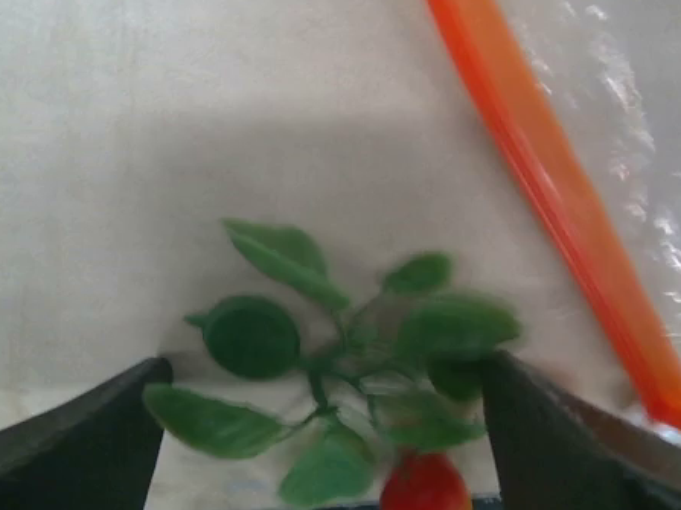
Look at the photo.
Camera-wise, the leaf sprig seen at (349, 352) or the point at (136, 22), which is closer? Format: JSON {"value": "point at (136, 22)"}
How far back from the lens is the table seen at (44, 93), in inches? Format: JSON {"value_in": 4.7}
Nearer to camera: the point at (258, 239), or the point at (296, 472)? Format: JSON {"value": "point at (258, 239)"}
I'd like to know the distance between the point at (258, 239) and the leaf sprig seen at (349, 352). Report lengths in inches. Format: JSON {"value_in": 1.4}
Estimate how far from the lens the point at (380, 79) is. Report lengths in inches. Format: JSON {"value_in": 4.7}
